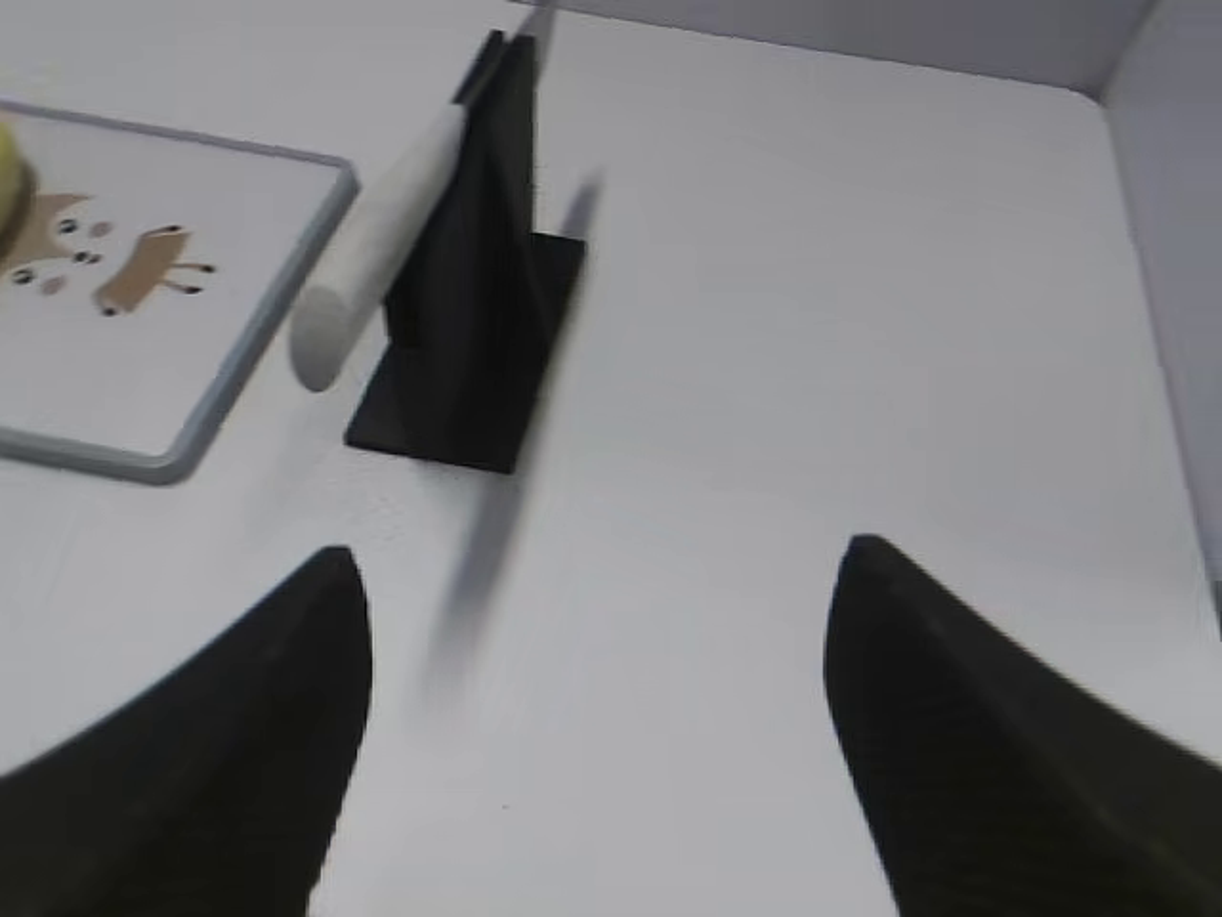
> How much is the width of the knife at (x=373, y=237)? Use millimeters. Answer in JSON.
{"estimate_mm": 22}
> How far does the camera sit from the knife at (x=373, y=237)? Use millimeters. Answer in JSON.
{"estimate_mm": 296}
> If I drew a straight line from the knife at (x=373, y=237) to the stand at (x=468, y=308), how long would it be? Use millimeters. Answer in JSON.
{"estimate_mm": 106}
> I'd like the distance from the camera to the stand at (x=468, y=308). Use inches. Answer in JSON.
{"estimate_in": 15.8}
